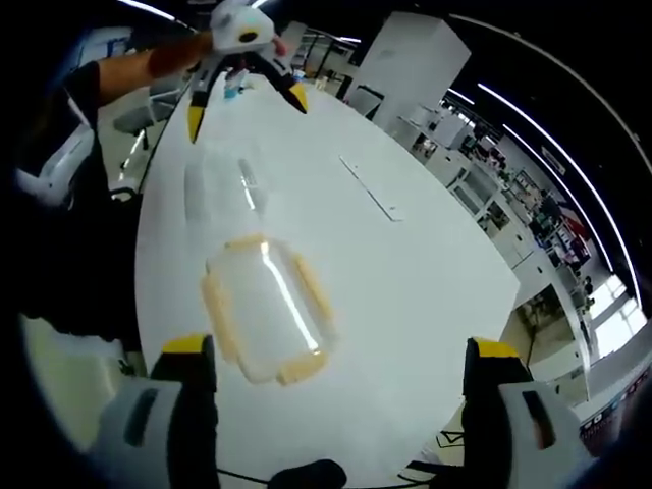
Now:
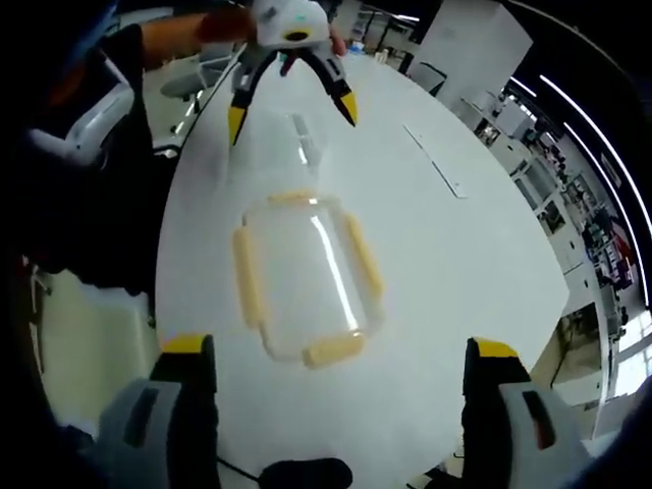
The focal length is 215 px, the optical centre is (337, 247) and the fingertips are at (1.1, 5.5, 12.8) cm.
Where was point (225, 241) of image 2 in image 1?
[194, 290]
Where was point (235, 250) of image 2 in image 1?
[205, 296]
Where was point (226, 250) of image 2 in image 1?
[197, 297]
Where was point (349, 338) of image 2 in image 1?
[312, 357]
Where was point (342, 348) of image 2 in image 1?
[308, 366]
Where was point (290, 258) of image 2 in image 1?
[252, 297]
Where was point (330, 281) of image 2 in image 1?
[288, 312]
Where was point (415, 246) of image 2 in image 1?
[357, 272]
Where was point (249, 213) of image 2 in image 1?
[210, 261]
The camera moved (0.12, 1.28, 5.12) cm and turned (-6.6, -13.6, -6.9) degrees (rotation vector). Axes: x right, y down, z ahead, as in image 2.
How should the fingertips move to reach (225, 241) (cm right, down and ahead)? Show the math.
Match in image 1: (194, 290)
Lens distortion: too large to triangulate
Depth by eye ≈ 24.3 cm
Right of the camera ≈ -14.0 cm
Down from the camera ≈ -0.7 cm
Offset = (right, down, depth) − fingertips = (-14.0, -0.7, 24.3) − (1.1, 5.5, 12.8) = (-15.1, -6.2, 11.5) cm
Between the fingers? no
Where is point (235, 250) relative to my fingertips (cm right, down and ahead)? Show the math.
Match in image 1: (205, 296)
Lens distortion: too large to triangulate
Depth by eye ≈ 24.2 cm
Right of the camera ≈ -12.4 cm
Down from the camera ≈ 0.3 cm
Offset = (right, down, depth) − fingertips = (-12.4, 0.3, 24.2) − (1.1, 5.5, 12.8) = (-13.5, -5.2, 11.4) cm
Between the fingers? no
